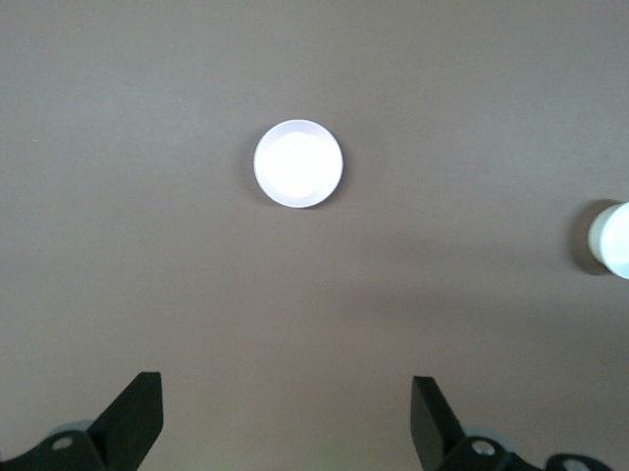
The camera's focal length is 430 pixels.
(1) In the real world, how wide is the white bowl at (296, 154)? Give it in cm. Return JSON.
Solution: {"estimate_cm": 12.7}
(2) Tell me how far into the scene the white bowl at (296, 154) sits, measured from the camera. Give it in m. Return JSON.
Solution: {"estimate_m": 0.619}
